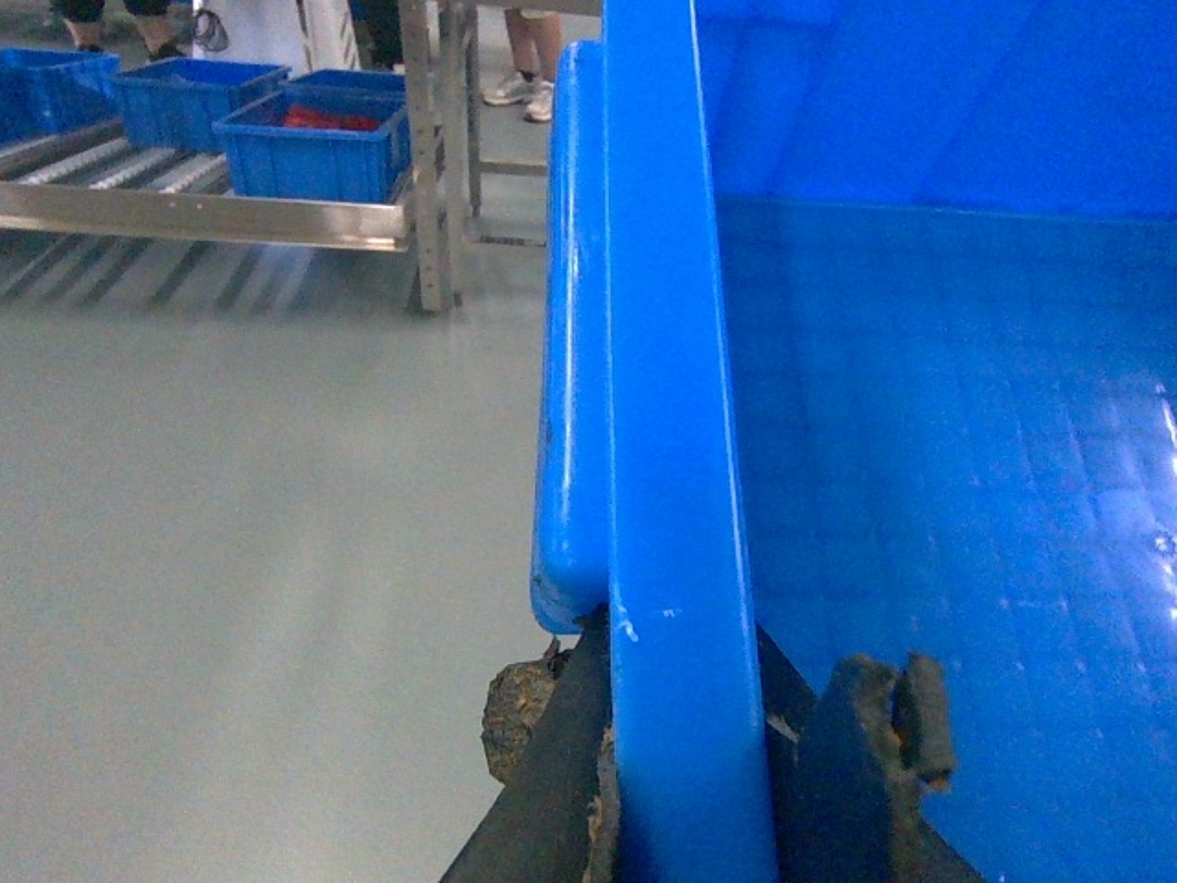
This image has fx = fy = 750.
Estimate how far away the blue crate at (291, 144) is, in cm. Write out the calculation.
True size ~ 37.4 cm
Endpoints: (222, 141), (409, 151)
Size in pixels = sqrt((409 - 222)**2 + (151 - 141)**2) = 187 px
Depth = focal length * true size / size in pixels = 750 * 37.4 / 187 = 150.0 cm
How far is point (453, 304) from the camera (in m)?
1.89
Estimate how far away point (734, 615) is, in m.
0.07
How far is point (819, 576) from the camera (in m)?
0.24
